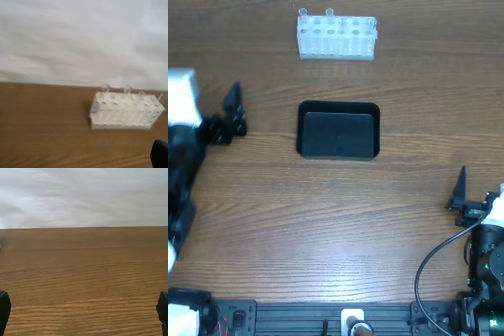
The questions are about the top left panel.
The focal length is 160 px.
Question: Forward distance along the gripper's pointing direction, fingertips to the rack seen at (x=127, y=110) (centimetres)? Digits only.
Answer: 28.3

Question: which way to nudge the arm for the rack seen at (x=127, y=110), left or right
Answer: right

